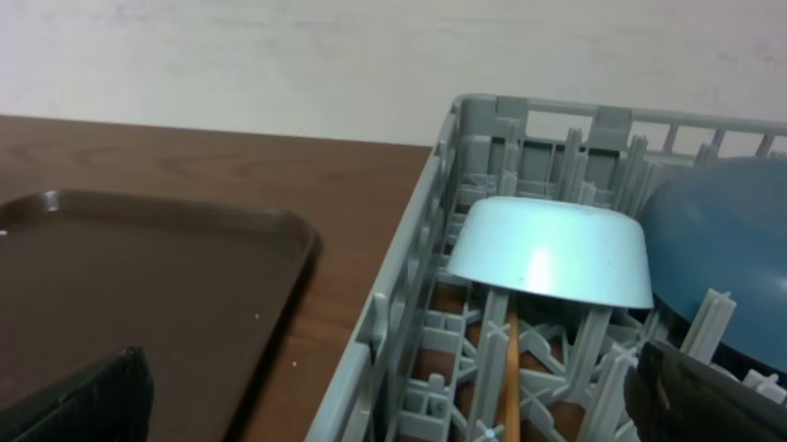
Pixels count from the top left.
<question>how far forward must the claw go to be level with the brown tray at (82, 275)
Round it.</question>
<answer>~10 in.</answer>
<question>What's the left-right separation from the fingertips to the brown tray? Round it.</question>
<answer>Left 9 in.</answer>
